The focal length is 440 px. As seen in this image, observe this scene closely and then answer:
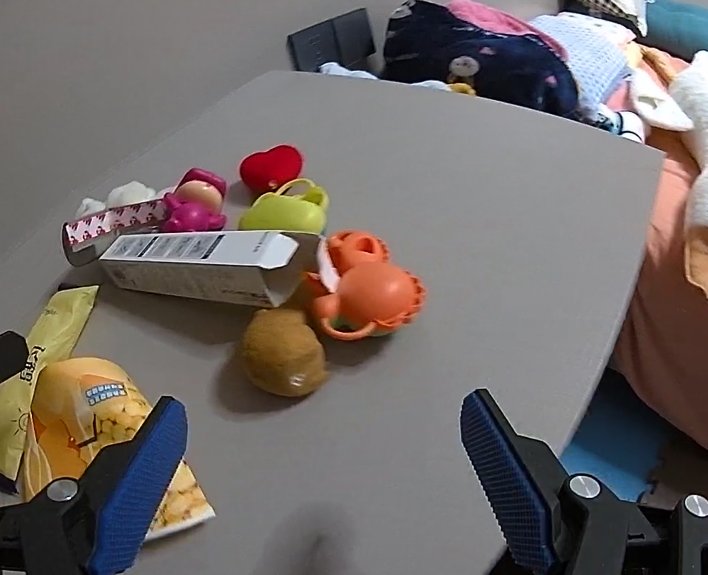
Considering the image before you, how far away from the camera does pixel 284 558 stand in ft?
0.48

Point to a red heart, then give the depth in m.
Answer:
(272, 165), 0.306 m

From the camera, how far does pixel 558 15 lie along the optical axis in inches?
50.38

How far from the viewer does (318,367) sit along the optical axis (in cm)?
18.9

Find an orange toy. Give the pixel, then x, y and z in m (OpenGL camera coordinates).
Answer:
(370, 292), at (0.007, -0.002, -0.198)

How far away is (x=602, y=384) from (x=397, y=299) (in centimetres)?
96.0

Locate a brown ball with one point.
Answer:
(281,363)

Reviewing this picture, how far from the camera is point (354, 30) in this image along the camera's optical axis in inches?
24.36

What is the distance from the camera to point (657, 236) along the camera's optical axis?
614mm

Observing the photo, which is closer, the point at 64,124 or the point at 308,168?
the point at 308,168

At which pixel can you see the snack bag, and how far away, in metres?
[93, 413], 0.156 metres

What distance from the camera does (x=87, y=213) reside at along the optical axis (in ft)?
1.01

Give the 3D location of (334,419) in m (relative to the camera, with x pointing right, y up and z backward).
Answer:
(-0.008, -0.059, -0.187)

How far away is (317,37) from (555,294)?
545 mm

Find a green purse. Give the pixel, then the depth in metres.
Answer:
(285, 214), 0.244 metres

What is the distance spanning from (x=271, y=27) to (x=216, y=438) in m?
0.54

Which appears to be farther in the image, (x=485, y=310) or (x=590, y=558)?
(x=485, y=310)

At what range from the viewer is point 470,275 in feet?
0.76

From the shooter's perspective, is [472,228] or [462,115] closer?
[472,228]

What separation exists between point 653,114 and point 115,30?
99.4cm

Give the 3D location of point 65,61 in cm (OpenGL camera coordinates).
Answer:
(-29.7, 23.9, -33.6)

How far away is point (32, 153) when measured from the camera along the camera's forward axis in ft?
1.15
